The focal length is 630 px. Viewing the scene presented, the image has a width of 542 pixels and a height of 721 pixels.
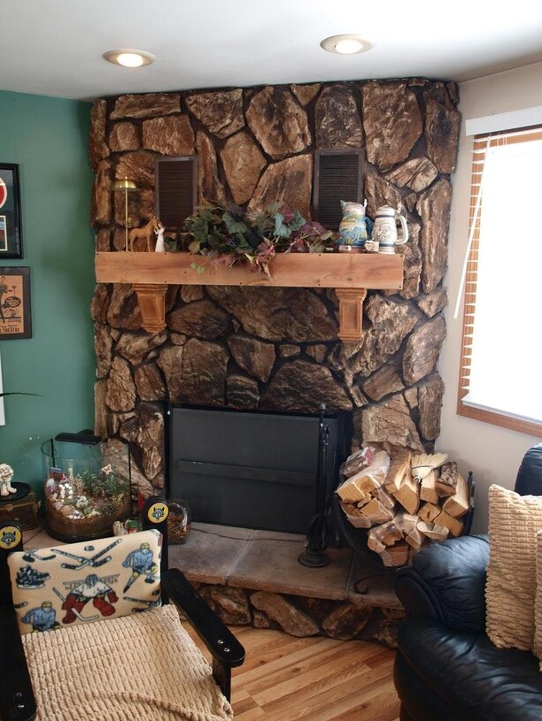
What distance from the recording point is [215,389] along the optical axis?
312 cm

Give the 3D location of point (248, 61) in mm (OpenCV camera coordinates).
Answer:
(-90, -1188, 2496)

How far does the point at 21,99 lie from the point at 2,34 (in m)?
0.83

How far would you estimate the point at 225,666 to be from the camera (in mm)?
1645

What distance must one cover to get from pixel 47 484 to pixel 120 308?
95 cm

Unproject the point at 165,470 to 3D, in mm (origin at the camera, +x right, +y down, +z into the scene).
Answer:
(-554, 575, 3270)

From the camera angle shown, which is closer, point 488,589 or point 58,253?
point 488,589

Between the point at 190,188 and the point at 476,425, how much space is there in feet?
5.62

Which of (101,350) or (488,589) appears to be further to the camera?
(101,350)

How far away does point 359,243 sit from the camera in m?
2.69

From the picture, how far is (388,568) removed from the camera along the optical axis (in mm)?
2612

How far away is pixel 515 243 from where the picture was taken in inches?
103

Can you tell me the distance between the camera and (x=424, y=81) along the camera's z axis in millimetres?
2710

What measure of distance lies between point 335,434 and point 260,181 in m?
1.25

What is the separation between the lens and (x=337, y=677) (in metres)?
2.51

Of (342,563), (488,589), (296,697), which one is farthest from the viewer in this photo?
(342,563)

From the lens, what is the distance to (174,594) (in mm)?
1946

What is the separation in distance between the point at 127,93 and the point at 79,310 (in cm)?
110

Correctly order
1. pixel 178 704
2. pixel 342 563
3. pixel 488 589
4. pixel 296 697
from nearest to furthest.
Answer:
1. pixel 178 704
2. pixel 488 589
3. pixel 296 697
4. pixel 342 563

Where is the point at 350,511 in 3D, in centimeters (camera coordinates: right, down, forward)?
(33, 63, 260)

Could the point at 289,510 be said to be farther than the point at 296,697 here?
Yes

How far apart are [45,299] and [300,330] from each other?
4.34ft

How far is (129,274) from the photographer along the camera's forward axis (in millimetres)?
2911
